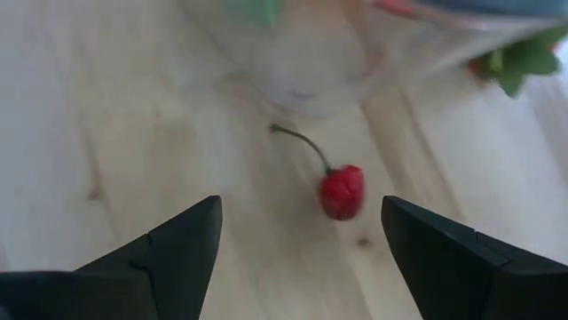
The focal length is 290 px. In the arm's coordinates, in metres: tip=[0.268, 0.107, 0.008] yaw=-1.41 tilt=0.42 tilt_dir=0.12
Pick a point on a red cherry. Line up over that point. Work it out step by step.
Red cherry: pixel (342, 192)
Where the gripper would land: (305, 203)
Offset right in the image ≈ 0.013 m
Offset up in the image ≈ 0.006 m
Image right, in the arm's axes = (cos(yaw), sin(yaw)) = (cos(-1.41), sin(-1.41)) = (0.160, -0.987)
Image up, in the arm's axes = (-sin(yaw), cos(yaw)) = (0.987, 0.160)
Move = offset right × image right + offset up × image up = 0.013 × (0.160, -0.987) + 0.006 × (0.987, 0.160) = (0.008, -0.012) m
New position = tip + move = (0.268, 0.107) + (0.008, -0.012) = (0.276, 0.095) m
Length of the move = √(0.008² + (-0.012)²) = 0.014 m
Already lined up (within 0.02 m)? 0.014 < 0.02, so yes
